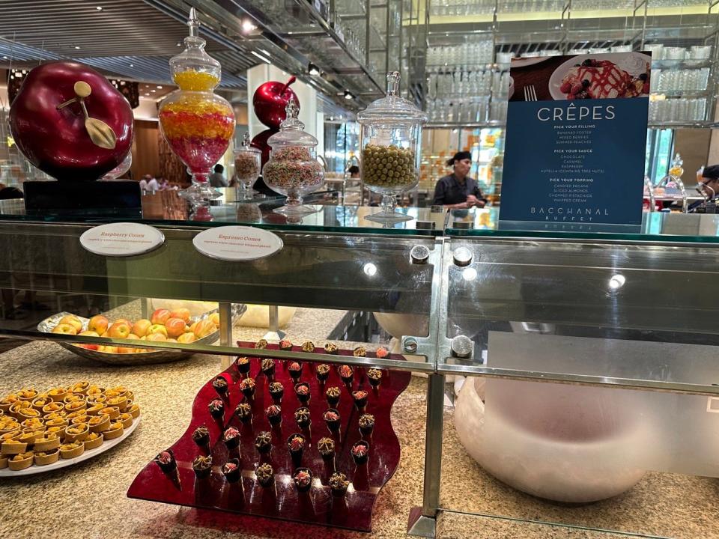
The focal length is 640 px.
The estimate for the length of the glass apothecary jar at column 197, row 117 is 1.7 ft.
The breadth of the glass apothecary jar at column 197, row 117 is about 0.6 ft.
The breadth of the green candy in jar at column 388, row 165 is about 0.4 ft.
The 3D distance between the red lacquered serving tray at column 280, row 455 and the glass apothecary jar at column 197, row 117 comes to 2.6 ft.
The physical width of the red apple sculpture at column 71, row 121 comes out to 0.9 ft.
